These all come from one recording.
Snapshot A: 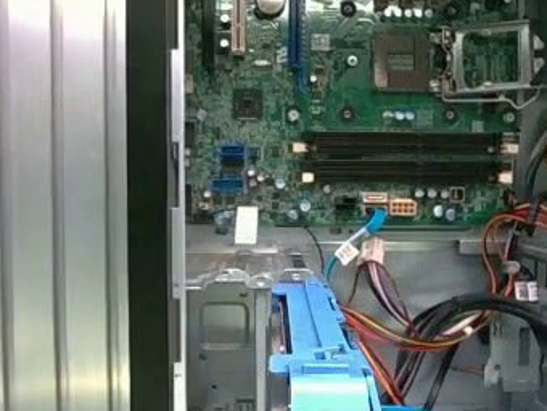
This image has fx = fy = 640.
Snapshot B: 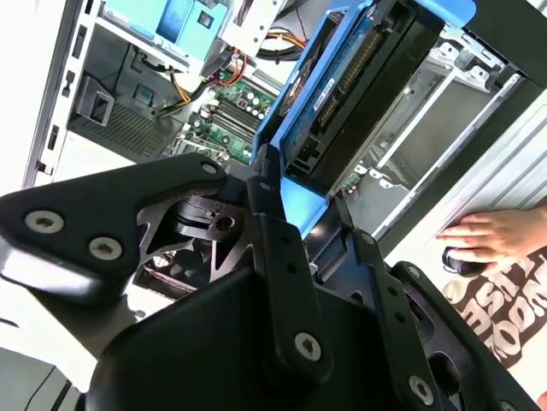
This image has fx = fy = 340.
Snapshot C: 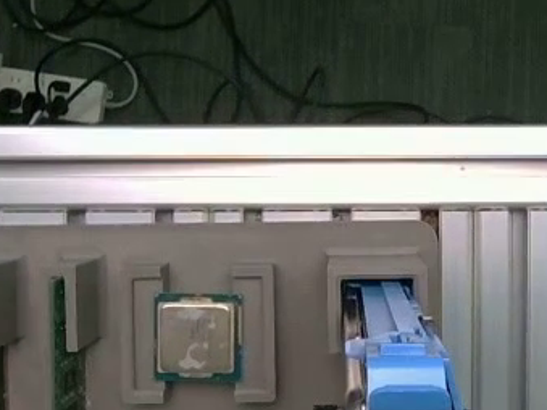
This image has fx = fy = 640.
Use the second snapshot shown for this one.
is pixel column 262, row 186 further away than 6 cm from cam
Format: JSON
{"result": true}

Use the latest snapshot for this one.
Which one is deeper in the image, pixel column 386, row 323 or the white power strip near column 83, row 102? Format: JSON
{"result": "white power strip near column 83, row 102"}

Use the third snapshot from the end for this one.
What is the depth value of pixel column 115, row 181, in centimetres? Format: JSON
{"result_cm": 47.7}

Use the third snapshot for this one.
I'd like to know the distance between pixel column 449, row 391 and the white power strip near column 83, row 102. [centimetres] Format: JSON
{"result_cm": 109.8}

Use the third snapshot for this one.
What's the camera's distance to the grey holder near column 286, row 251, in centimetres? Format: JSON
{"result_cm": 28.4}

